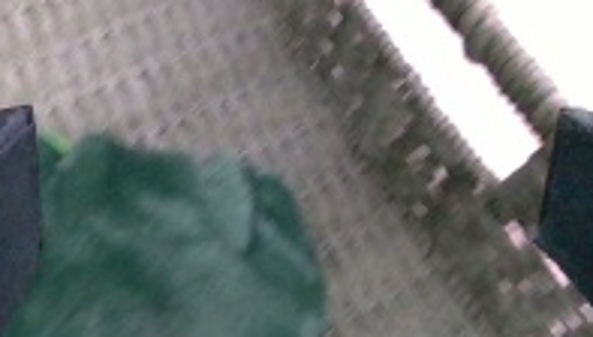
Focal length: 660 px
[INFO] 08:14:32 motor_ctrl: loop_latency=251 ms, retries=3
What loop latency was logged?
The logged loop latency was 251 ms.
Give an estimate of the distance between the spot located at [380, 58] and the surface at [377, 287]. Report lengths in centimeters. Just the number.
8
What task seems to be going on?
The gripper seems to be reaching into a woven basket to pick up a soft item.
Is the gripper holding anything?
It doesn't appear to be gripping anything, though its left jaw is right beside the fuzzy green item.
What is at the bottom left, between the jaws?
It is a soft, fuzzy dark green item that looks like plush or fleece fabric.
